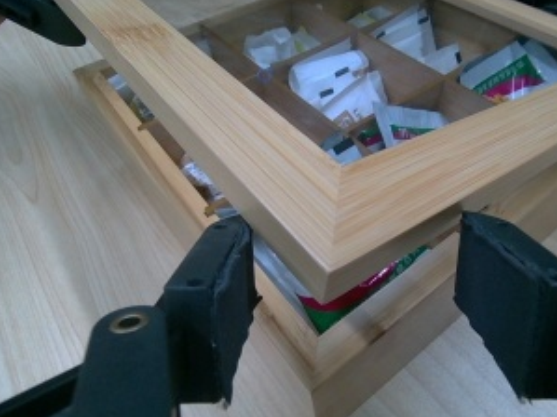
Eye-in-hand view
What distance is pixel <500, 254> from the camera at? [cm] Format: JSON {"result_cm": 7.5}
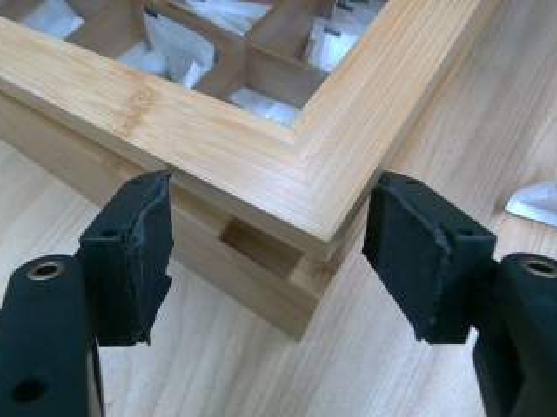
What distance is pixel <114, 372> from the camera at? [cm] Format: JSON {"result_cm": 16.6}
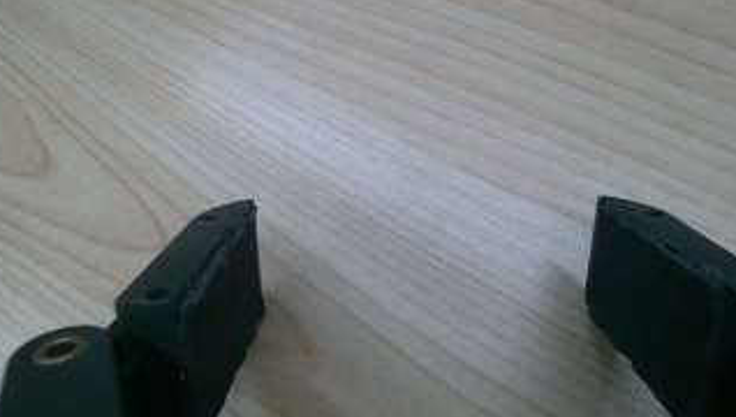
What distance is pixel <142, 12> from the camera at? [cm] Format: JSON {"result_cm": 15.0}
